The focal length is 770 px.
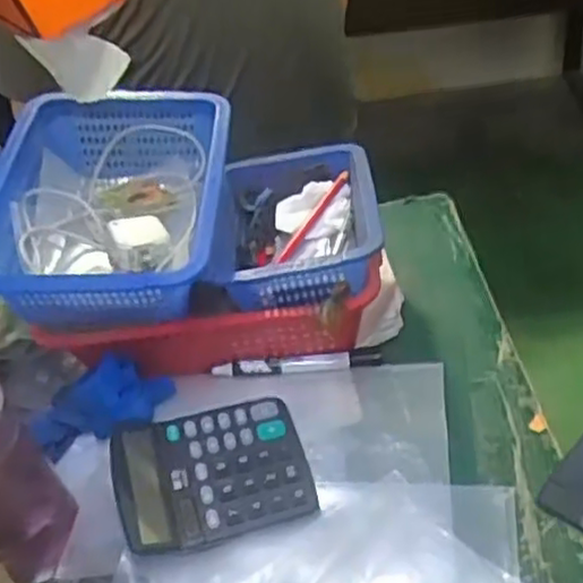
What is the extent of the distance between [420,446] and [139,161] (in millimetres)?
423

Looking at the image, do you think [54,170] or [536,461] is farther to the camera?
[54,170]

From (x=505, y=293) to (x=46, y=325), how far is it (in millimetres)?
1436

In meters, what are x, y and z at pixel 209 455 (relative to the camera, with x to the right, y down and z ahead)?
(-0.064, 0.135, 0.644)

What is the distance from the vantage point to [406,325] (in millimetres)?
765

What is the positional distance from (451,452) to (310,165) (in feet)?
1.15

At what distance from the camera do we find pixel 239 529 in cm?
60.4

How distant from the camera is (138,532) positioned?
22.91 inches

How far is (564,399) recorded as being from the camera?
1.77 m

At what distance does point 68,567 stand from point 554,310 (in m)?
1.61

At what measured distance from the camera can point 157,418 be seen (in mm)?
691

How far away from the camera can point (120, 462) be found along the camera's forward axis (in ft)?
2.06

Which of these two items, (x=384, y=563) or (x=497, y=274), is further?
(x=497, y=274)

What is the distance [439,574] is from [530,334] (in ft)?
4.74

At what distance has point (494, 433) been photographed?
66.5 cm

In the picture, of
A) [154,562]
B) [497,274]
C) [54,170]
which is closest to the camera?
[154,562]

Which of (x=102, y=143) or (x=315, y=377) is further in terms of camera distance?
(x=102, y=143)

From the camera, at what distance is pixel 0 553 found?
0.60 meters

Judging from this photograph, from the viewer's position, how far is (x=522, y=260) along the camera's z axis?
1919 mm

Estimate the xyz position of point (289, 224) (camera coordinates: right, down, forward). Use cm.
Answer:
(0.0, -7.0, 82.1)

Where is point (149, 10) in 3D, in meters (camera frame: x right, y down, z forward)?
(-0.181, -0.368, 1.058)

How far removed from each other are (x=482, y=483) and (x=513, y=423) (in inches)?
2.85

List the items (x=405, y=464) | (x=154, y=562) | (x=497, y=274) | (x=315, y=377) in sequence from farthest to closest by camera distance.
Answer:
(x=497, y=274) → (x=315, y=377) → (x=405, y=464) → (x=154, y=562)
